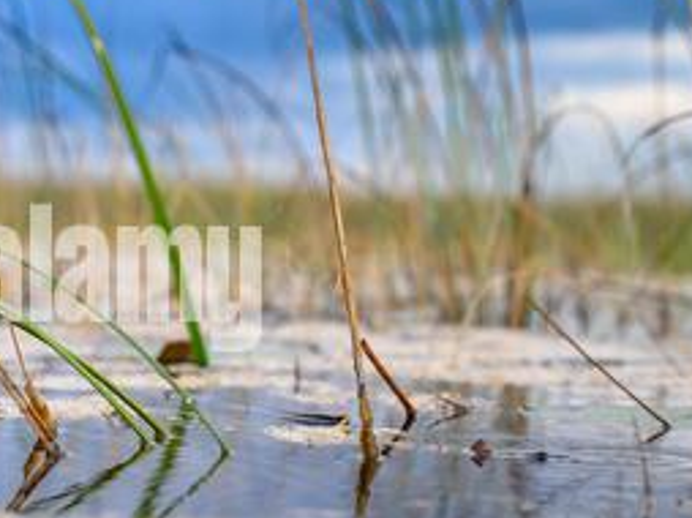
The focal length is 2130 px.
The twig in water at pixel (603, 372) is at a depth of 1.5m.
